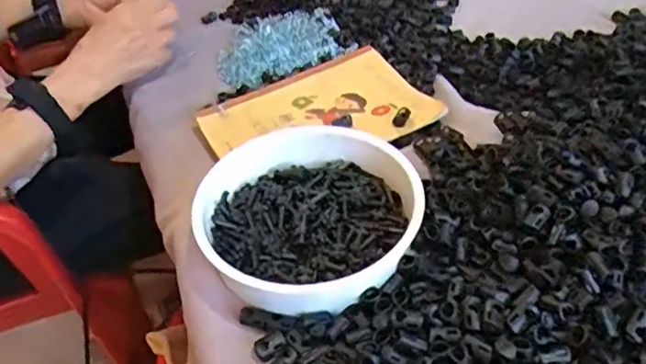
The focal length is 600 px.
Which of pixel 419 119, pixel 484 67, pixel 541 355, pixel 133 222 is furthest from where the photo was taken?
pixel 133 222

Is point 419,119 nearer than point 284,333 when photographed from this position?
No

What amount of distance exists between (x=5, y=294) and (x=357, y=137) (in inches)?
18.85

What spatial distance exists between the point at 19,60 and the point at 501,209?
61.6cm

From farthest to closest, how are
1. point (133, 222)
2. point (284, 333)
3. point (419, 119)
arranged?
point (133, 222), point (419, 119), point (284, 333)

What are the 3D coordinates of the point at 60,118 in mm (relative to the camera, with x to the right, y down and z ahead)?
(-270, -66, 612)

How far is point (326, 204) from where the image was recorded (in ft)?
1.50

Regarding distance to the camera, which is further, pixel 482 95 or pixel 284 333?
pixel 482 95

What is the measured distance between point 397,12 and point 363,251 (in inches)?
14.84

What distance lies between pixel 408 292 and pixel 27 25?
1.813 feet

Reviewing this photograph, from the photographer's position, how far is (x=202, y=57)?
0.69 metres

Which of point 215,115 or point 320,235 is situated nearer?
point 320,235

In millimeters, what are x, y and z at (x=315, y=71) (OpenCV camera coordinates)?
(-8, -117, 630)

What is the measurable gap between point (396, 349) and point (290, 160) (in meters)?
0.20

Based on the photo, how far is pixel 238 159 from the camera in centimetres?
47.7

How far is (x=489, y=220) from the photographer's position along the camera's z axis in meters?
0.43

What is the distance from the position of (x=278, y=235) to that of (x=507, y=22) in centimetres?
42.7

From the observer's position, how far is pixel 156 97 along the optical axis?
655 mm

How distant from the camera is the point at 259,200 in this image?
0.46 metres

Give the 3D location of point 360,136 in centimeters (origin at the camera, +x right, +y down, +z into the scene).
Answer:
(3.0, -3.7, 48.6)

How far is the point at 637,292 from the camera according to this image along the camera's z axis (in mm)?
372

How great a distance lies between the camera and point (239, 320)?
0.40m

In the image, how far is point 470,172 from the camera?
0.46 meters
